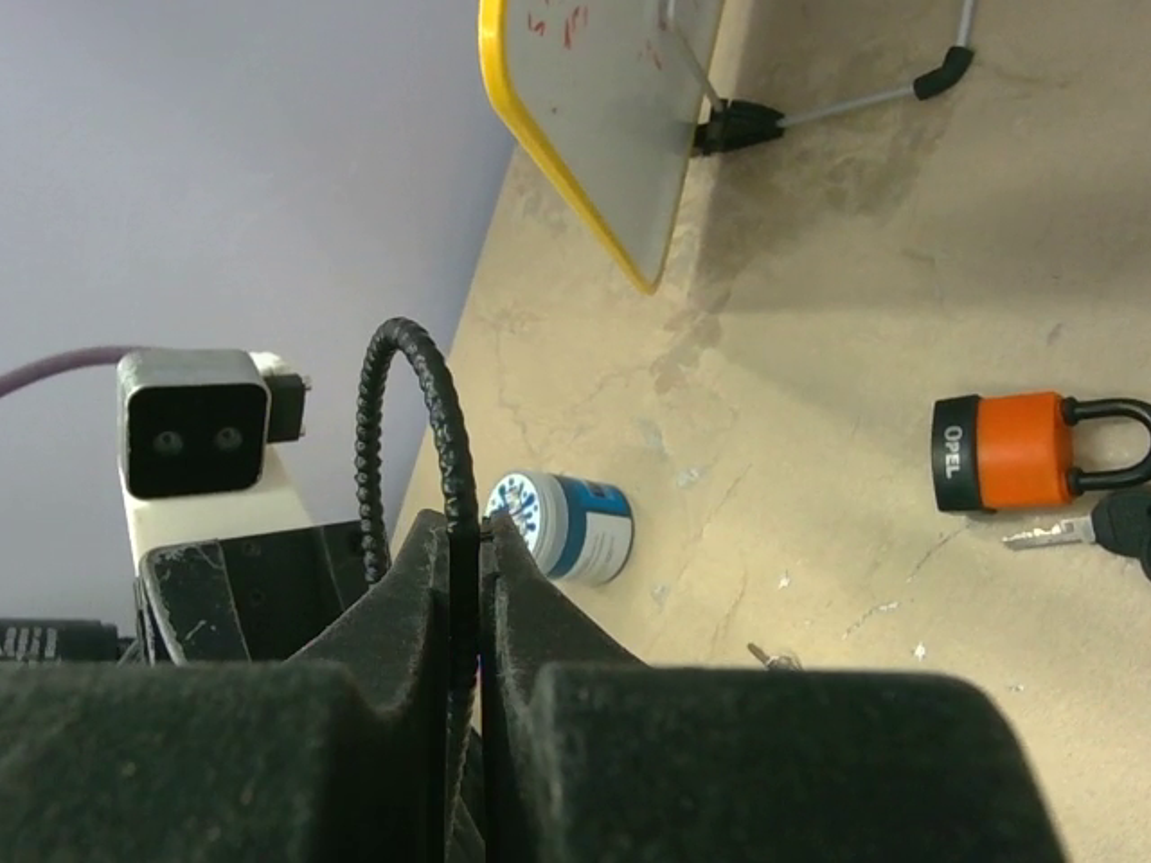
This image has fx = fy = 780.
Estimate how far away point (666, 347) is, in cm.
47.8
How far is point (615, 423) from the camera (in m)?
0.506
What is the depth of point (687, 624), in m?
0.431
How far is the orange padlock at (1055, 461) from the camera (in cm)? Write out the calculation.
Real size ≈ 4.1 cm
Opposite edges: (1052, 392), (1057, 505)
Size in the image = √((1057 − 1052)² + (505 − 392)²) = 113 px
Distance from the camera = focal length × real size ÷ size in the image = 780 × 4.1 ÷ 113 = 28.3 cm
